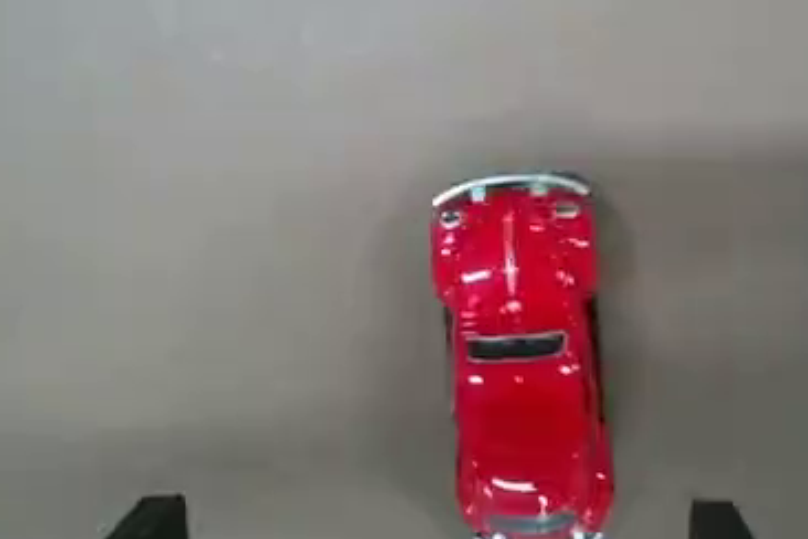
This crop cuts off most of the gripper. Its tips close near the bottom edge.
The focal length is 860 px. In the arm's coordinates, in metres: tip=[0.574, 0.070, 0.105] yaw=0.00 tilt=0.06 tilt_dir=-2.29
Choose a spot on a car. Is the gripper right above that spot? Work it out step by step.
Car: pixel (517, 358)
Spot straight below the gripper: (475, 372)
Error right in the image ≈ 0.012 m
Error up in the image ≈ 0.004 m
Image right, in the arm's axes = (cos(yaw), sin(yaw)) = (cos(0.00), sin(0.00)) = (1.000, 0.000)
Image up, in the arm's axes = (-sin(yaw), cos(yaw)) = (0.000, 1.000)
Move = error right × image right + error up × image up = 0.012 × (1.000, 0.000) + 0.004 × (0.000, 1.000) = (0.012, 0.004) m
New position = tip + move = (0.574, 0.070) + (0.012, 0.004) = (0.586, 0.074) m
Length of the move = √(0.012² + 0.004²) = 0.013 m
Lined up (within 0.02 m)? 0.013 < 0.02, so yes
